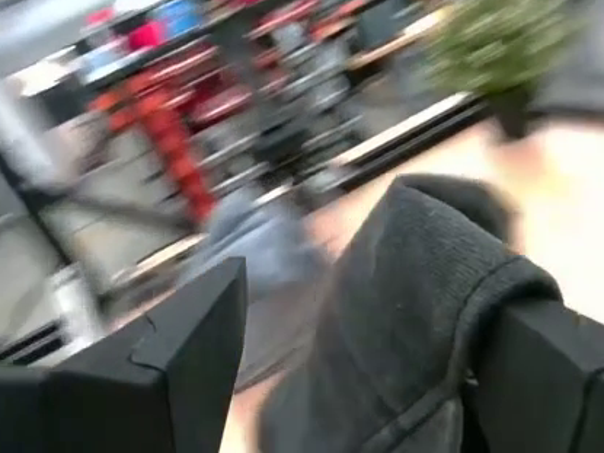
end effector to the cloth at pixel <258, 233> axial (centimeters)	29.0
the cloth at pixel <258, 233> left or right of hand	left
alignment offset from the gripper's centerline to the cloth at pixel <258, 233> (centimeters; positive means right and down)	[-4.4, 12.8]
